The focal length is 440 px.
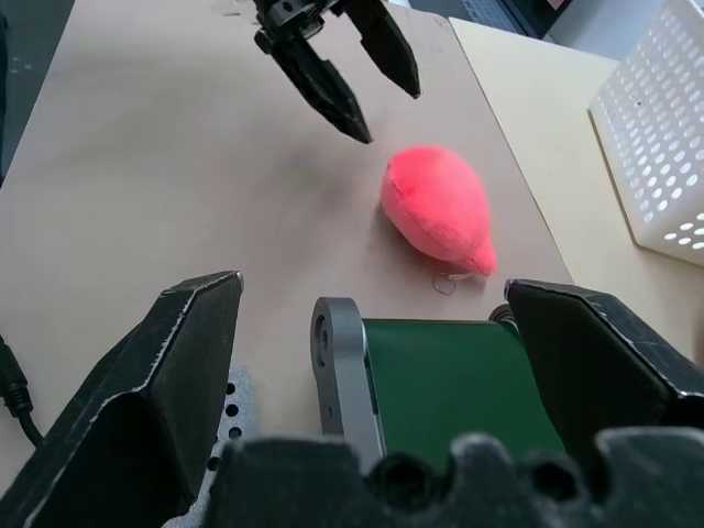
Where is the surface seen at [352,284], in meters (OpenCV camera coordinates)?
(0.004, 0.013, 0.271)

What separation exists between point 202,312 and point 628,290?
36.6 cm

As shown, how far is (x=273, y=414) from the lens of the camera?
8.32 inches

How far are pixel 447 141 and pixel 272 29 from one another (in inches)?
8.07

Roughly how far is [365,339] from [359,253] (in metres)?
0.118

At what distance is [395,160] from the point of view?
0.937ft

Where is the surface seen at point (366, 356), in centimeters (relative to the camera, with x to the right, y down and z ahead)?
(0.8, 3.7, 17.3)

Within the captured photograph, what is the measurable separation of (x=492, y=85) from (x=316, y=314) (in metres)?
0.407

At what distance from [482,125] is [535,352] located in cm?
38.1

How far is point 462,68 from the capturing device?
490mm

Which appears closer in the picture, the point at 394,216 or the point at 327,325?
the point at 327,325

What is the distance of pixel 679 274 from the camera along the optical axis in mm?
374

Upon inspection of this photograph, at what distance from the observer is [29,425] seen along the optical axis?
7.03 inches

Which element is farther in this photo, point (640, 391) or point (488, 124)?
point (488, 124)

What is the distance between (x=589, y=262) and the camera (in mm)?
348

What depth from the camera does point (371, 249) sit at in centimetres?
29.1

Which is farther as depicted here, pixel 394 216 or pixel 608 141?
pixel 608 141

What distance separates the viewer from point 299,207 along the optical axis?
0.964ft

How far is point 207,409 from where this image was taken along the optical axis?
0.248 feet

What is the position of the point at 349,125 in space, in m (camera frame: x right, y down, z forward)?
(0.002, -0.081, 0.256)

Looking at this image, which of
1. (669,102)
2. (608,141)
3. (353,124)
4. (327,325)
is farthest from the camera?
(608,141)

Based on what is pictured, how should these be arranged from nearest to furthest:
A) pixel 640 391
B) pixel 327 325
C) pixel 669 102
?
pixel 640 391 < pixel 327 325 < pixel 669 102

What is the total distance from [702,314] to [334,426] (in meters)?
0.356
